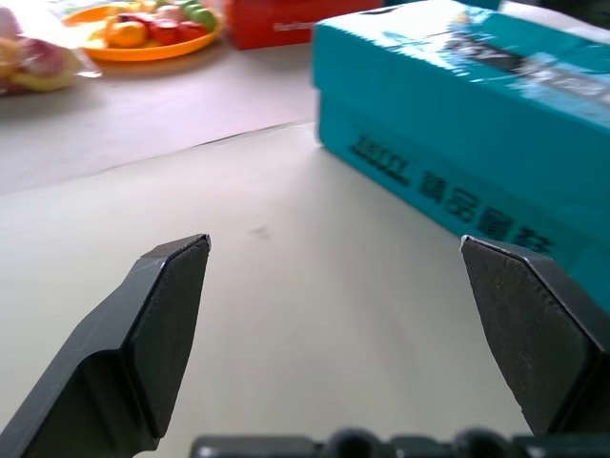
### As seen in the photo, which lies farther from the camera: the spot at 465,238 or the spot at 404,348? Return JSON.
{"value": "spot at 404,348"}

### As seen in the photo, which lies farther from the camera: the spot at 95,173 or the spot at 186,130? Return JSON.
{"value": "spot at 186,130"}

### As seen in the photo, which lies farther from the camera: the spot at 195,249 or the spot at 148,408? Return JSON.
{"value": "spot at 195,249"}

